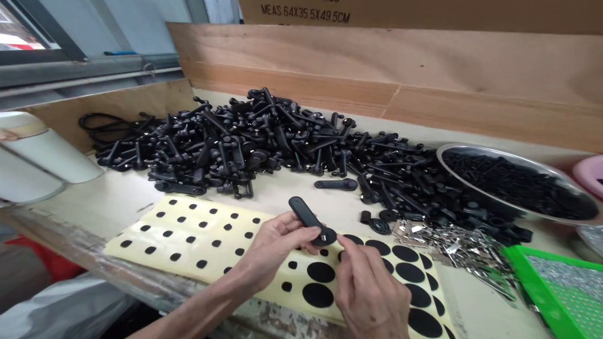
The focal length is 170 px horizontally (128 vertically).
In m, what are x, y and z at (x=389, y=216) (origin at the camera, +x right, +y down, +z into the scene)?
(0.174, 0.124, 0.356)

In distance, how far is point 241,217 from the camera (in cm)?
31.1

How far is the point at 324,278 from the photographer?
257 mm

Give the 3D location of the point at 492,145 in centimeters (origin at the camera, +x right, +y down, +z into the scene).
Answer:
(52.6, -9.0, 48.8)

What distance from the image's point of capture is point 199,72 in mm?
526

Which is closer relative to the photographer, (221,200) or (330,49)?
(221,200)

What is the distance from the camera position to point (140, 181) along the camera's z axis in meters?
0.373

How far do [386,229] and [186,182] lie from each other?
0.415 meters

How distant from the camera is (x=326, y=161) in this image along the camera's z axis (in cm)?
45.9

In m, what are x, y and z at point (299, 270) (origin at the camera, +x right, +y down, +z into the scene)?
(-0.003, 0.194, 0.261)

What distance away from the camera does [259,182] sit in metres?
0.402

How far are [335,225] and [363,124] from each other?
39.7 cm

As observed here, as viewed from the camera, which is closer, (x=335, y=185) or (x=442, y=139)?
(x=335, y=185)

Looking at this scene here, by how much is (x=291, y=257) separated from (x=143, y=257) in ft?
0.718

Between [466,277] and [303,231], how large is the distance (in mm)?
279

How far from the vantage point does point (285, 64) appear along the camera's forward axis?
0.447m

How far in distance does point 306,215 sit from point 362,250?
0.290ft

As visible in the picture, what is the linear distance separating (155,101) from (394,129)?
75.9 centimetres

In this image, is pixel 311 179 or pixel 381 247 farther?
pixel 311 179

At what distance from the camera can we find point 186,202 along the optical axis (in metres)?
0.326

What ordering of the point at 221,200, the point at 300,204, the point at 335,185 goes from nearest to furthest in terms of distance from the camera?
the point at 300,204 → the point at 221,200 → the point at 335,185

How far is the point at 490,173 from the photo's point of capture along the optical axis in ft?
1.508

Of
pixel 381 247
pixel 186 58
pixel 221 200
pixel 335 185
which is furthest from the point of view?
pixel 186 58
